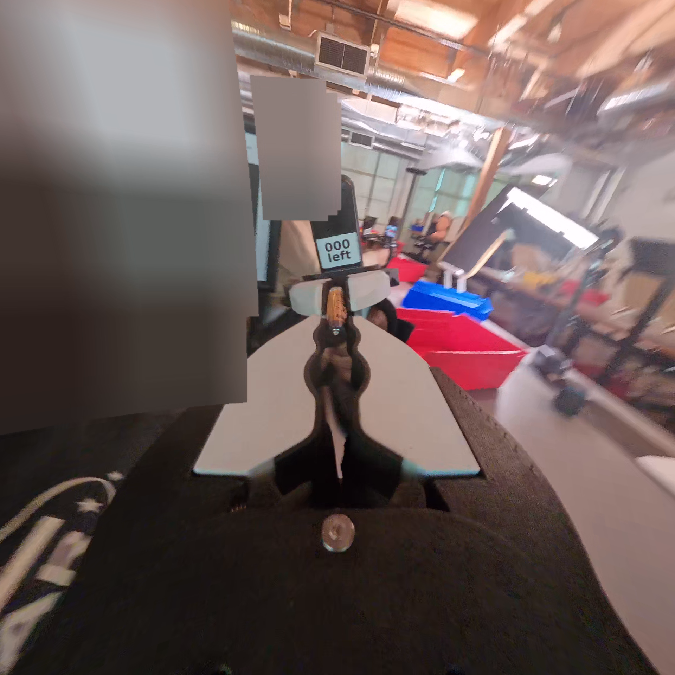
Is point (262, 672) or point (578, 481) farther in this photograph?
point (578, 481)

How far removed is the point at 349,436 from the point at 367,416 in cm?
35.1

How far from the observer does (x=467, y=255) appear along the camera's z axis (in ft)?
4.208

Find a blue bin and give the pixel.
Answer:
(447, 297)

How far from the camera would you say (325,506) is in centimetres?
31.1

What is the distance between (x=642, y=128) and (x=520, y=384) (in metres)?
5.471

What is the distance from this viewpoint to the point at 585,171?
484.8 cm

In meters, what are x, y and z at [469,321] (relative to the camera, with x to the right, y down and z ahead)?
(0.347, -0.041, 0.742)

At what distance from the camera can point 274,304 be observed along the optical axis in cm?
119.2

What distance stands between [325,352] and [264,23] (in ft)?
16.914

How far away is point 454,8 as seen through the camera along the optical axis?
341.6 cm

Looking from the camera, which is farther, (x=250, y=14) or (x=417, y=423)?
(x=250, y=14)

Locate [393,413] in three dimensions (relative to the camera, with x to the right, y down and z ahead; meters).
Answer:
(0.015, 0.021, 0.078)

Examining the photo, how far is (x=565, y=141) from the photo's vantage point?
4214mm

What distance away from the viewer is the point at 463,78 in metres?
4.189

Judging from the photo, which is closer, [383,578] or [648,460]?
[383,578]

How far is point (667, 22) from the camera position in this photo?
8.672 ft

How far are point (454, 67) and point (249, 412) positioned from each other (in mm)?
5755

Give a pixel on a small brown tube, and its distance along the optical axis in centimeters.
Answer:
(335, 309), 14.2 centimeters
